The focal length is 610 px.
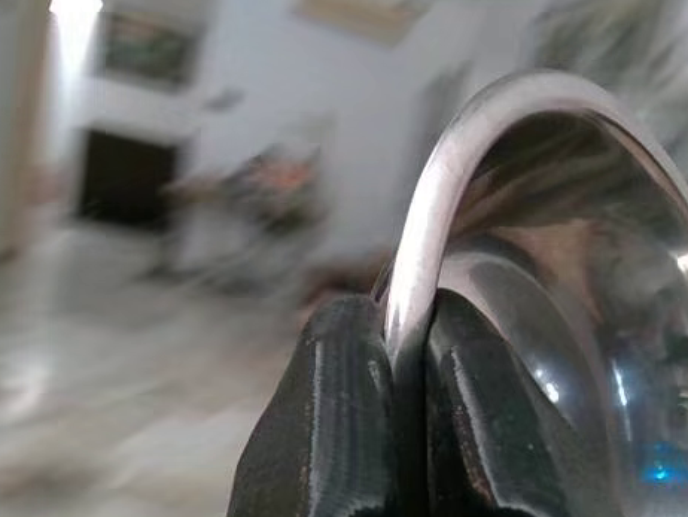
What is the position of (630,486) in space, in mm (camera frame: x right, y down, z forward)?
(86, 68, 179)

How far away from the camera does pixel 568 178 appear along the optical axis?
5.90 inches

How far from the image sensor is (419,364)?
0.079 meters

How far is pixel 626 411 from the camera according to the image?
183 millimetres

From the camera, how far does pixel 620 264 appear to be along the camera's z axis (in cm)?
17.6

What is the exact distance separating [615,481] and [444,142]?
0.446 feet

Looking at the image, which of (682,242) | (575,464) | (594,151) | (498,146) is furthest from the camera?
(682,242)

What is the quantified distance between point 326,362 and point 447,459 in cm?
1.7

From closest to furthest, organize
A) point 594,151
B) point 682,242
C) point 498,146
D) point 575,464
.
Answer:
point 575,464, point 498,146, point 594,151, point 682,242

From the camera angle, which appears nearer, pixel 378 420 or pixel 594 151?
pixel 378 420

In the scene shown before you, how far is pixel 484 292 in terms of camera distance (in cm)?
15.7

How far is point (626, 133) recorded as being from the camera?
0.140 metres

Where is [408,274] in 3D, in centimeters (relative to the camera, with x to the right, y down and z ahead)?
(0.9, 0.2, 8.4)

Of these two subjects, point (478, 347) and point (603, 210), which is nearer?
point (478, 347)

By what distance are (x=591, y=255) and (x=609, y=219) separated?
0.011 meters

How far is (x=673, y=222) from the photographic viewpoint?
0.170m

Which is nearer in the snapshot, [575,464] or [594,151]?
[575,464]

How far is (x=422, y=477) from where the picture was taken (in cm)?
7.4

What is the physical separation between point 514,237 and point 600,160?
2.9 cm

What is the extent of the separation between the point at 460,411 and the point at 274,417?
0.020m

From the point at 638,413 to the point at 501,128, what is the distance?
0.404 feet

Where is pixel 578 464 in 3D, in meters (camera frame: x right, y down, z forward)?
(0.023, 0.021, 0.060)

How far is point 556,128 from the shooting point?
12.8 centimetres
